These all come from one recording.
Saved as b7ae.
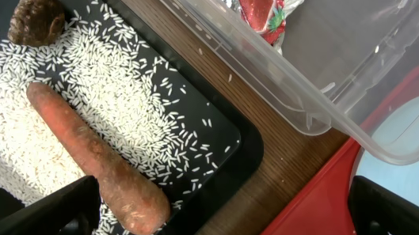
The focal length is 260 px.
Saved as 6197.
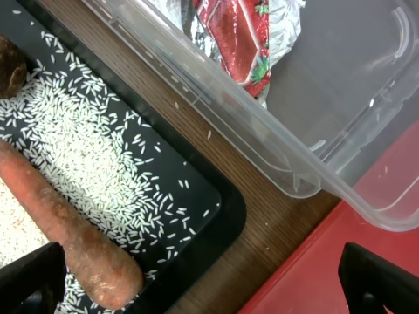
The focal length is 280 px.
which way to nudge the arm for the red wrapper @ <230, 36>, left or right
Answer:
right
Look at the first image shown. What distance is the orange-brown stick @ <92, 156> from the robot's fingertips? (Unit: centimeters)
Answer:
roughly 13.7 cm
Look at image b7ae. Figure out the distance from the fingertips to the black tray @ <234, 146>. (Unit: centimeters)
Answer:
roughly 13.0 cm
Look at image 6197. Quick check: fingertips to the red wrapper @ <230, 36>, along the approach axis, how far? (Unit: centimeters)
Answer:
roughly 12.9 cm
